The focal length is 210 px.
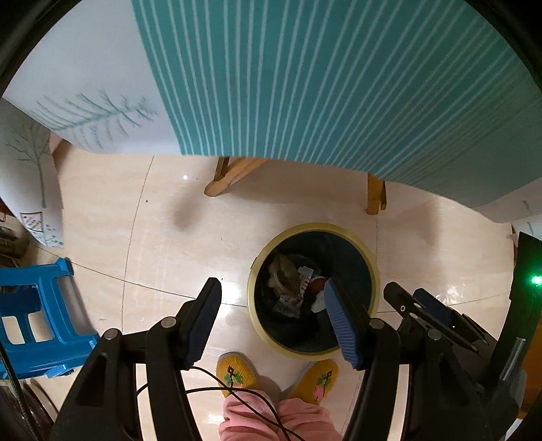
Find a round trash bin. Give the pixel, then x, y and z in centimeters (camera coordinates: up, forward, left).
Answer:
(371, 267), at (-6.8, 34.3, -18.4)

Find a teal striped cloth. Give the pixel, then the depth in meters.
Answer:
[321, 85], 0.057 meters

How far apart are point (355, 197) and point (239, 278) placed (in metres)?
0.442

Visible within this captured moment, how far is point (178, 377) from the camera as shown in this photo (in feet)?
0.174

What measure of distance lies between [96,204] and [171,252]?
0.378 metres

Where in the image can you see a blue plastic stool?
[37,311]

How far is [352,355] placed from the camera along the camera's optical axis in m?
0.071

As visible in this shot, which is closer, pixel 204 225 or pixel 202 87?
pixel 202 87

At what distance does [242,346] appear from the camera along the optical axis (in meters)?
0.520

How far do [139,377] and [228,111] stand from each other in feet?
2.578

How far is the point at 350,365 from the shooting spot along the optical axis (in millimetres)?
525

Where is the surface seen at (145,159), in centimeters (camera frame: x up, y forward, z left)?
(24.2, 60.3, 43.2)

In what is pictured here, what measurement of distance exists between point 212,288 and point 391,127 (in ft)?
0.383

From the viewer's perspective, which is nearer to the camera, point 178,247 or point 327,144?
point 327,144

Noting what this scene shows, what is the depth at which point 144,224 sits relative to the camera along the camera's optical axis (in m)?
0.562

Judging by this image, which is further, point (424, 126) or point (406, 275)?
point (406, 275)

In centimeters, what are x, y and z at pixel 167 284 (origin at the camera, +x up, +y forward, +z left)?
(-15.7, 53.5, 29.4)

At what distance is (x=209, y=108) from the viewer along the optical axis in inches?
2.87

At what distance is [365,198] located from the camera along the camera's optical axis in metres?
0.642

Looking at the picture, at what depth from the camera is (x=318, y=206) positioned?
620 mm
